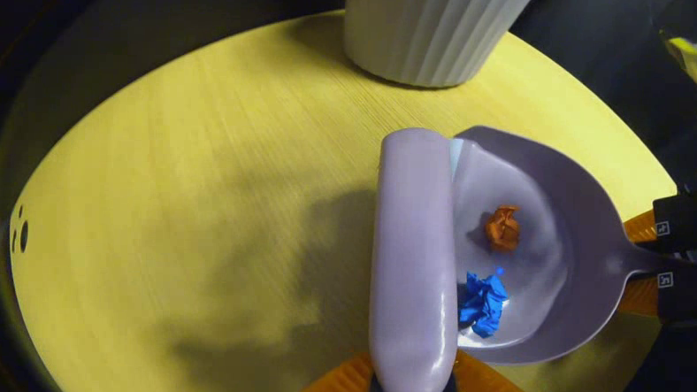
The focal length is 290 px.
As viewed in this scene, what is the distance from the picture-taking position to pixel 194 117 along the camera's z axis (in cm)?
26.5

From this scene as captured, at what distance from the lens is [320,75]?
0.294 metres

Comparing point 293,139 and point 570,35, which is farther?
point 570,35

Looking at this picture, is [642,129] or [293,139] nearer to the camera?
[293,139]

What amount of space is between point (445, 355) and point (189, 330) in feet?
0.632

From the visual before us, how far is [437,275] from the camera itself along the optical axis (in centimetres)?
10.4

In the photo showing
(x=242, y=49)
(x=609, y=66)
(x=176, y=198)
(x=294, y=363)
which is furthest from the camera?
(x=609, y=66)

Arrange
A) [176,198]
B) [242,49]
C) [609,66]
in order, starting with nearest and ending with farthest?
[176,198] → [242,49] → [609,66]

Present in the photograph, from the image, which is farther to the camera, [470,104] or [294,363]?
[470,104]

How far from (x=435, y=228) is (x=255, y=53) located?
0.354 meters

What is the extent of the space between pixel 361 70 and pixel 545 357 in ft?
1.144

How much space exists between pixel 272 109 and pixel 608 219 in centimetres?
32.8

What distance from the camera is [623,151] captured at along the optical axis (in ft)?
0.790

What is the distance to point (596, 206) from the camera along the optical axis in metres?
0.166

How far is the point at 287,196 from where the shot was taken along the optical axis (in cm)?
22.2

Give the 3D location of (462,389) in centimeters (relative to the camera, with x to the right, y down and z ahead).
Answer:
(3.9, 8.4, 7.7)

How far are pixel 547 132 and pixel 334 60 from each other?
0.267 m

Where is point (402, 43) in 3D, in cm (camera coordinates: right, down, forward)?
(4.1, -16.7, 23.2)

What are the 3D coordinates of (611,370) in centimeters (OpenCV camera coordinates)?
(22.7, 17.7, 11.9)

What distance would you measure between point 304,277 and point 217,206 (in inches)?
3.89

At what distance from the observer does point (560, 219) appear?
0.190 m

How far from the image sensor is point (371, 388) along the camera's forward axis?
0.086m

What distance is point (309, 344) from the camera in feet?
0.554
